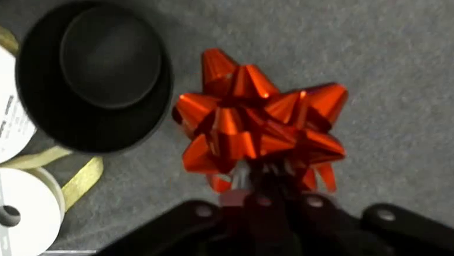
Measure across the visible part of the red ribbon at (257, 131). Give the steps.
Actual size ≈ 6.4 cm
Edge pixels: (174, 108), (344, 156)
Apparent size = √((344 − 174)² + (156 − 108)²) = 177 px
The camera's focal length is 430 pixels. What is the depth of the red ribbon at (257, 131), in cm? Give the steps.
Distance from the camera = focal length × actual size ÷ apparent size = 430 × 6.4 ÷ 177 = 15.5 cm
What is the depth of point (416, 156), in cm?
36.0
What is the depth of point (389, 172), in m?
0.36
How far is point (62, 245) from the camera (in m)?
0.37
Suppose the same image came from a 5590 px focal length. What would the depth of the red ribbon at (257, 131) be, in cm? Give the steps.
Distance from the camera = focal length × actual size ÷ apparent size = 5590 × 6.4 ÷ 177 = 202.1 cm
